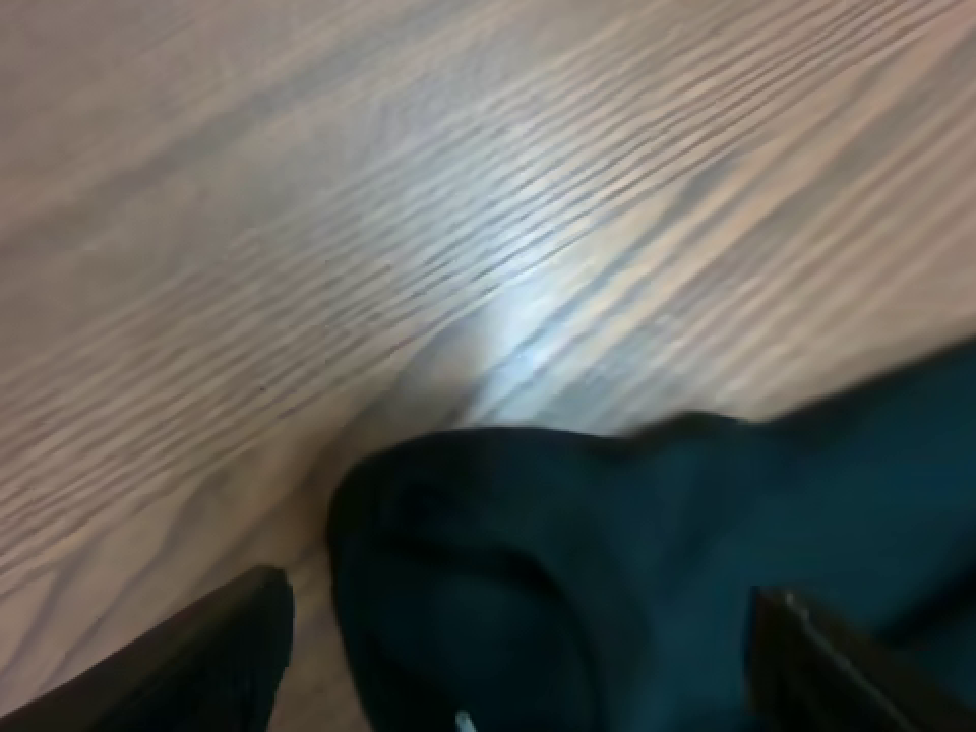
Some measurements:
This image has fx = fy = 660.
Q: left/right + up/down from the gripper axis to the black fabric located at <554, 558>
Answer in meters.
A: 0.009 to the right, 0.058 down
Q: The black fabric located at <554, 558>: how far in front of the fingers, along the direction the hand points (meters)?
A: 0.073
